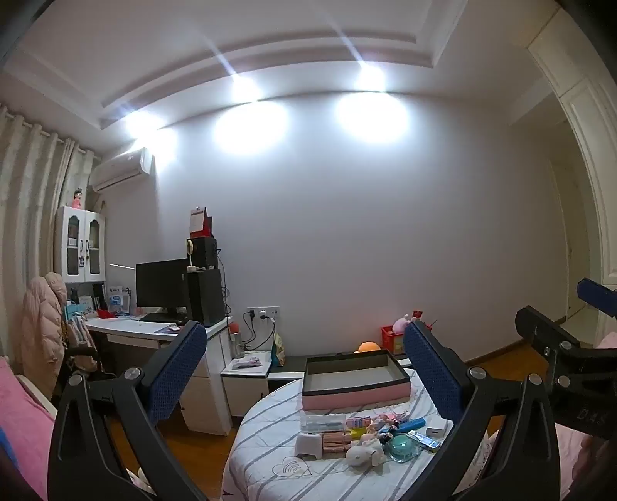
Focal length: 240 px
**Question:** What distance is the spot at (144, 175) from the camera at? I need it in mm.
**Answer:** Close to 1805 millimetres.

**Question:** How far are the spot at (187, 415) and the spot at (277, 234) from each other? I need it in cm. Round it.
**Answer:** Roughly 143 centimetres.

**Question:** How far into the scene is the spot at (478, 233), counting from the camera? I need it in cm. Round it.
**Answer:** Around 161 centimetres.

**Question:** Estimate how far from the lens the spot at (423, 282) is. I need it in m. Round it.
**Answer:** 1.63 metres, roughly.

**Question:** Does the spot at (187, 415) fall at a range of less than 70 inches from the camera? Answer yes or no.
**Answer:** Yes.

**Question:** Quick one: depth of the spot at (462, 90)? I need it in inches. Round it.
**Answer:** Its depth is about 60 inches.

